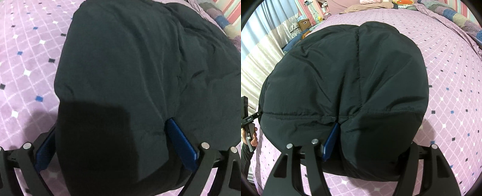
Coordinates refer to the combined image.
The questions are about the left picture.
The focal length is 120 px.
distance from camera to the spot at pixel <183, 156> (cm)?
7.4cm

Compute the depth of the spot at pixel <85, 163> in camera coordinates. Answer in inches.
2.9in

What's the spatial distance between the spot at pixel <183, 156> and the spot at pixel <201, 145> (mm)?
16mm

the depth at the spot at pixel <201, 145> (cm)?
6.7cm

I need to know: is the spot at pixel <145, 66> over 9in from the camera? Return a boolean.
false

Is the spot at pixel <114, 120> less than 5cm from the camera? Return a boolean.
false

